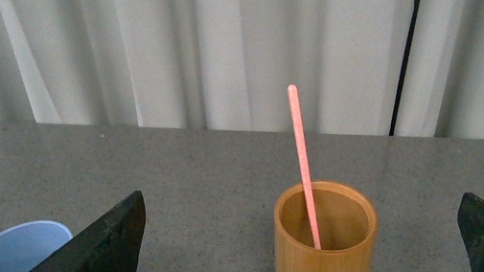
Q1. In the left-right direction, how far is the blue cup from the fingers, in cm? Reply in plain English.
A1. The left/right displacement of the blue cup relative to the tool tip is 22.1 cm left.

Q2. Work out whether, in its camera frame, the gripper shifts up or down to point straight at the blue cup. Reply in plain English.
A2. To point straight at the blue cup, the robot's hand shifts in its camera picture down.

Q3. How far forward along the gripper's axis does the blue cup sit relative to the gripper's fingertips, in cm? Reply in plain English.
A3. Measured along the approach axis, the fingertips are short of the blue cup by 14.5 cm.

